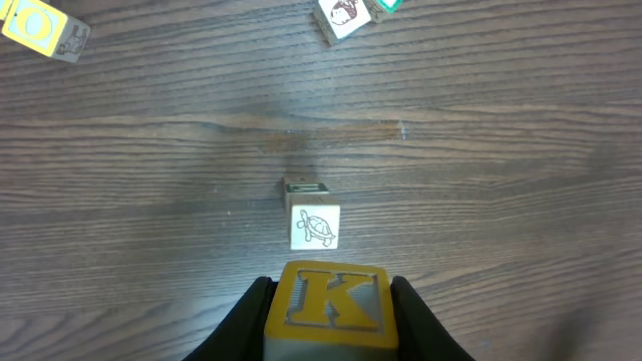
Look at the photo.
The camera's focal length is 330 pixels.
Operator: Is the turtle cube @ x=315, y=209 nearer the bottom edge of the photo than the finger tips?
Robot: No.
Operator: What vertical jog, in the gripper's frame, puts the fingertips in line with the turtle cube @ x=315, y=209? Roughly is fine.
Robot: Down: 3 centimetres.
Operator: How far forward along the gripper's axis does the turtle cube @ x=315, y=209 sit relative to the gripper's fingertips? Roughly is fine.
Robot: About 10 centimetres.
